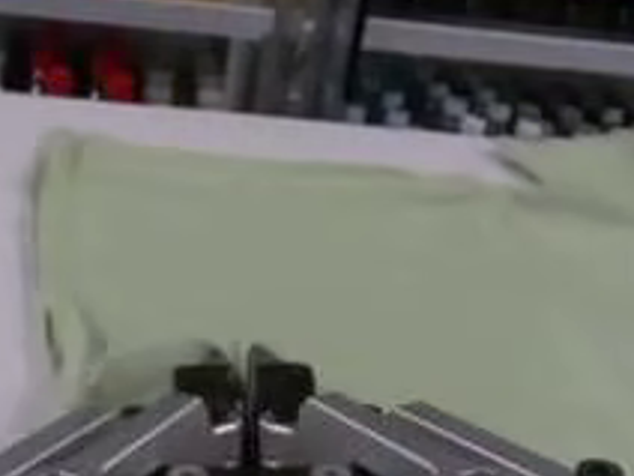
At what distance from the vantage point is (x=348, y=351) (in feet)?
1.550

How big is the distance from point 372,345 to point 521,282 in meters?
0.127

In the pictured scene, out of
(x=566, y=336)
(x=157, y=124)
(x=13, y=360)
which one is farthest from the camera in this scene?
(x=157, y=124)

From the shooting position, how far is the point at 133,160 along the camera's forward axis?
1.950ft

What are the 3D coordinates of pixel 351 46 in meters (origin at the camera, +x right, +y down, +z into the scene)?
(0.037, -0.221, 1.138)

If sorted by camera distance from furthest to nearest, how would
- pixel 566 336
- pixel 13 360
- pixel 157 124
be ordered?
pixel 157 124 > pixel 566 336 > pixel 13 360

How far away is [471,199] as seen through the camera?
0.645m

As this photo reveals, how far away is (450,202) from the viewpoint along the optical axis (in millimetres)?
637

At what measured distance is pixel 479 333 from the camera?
1.676ft

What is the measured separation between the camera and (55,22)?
130.6cm

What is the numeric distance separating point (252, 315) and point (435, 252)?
139mm

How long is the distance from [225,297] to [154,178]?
0.125 m

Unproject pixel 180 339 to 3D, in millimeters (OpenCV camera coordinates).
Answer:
(-62, 45, 444)

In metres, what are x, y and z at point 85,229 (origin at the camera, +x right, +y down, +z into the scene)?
(-0.124, -0.005, 0.515)

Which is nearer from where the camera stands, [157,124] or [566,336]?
[566,336]

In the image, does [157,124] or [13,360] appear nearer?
[13,360]

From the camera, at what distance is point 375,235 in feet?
1.907

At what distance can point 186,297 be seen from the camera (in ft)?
1.575

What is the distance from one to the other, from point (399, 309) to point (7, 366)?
0.660ft

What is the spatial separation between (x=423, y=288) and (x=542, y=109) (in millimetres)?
1091

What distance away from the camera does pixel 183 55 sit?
141.2 cm

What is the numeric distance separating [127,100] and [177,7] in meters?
0.136
